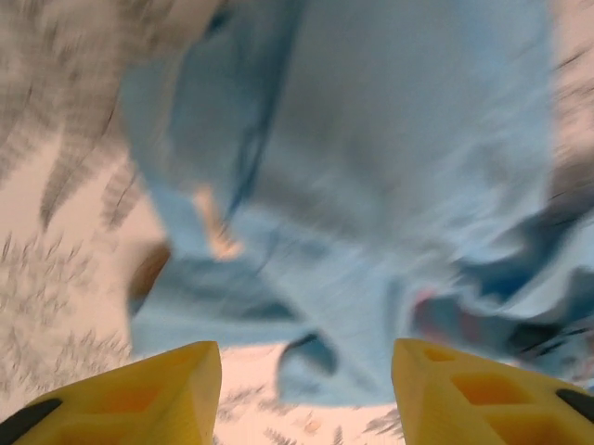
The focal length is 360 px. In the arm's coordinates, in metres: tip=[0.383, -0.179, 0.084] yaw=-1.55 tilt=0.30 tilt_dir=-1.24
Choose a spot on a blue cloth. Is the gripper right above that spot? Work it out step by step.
Blue cloth: at (368, 141)
Where the gripper would land: (279, 293)
Gap right in the picture ≈ 0.034 m
Gap up in the picture ≈ 0.048 m
Picture right, in the arm's axes = (cos(yaw), sin(yaw)) = (cos(-1.55), sin(-1.55)) = (0.021, -1.000)
Picture up, in the arm's axes = (-sin(yaw), cos(yaw)) = (1.000, 0.021)
Move = gap right × picture right + gap up × picture up = 0.034 × (0.021, -1.000) + 0.048 × (1.000, 0.021) = (0.049, -0.033) m
Goal = tip + move = (0.383, -0.179) + (0.049, -0.033) = (0.432, -0.212) m
Distance to move = √(0.049² + (-0.033)²) = 0.059 m
Lined up (within 0.02 m)? 0.059 ≥ 0.02, so no
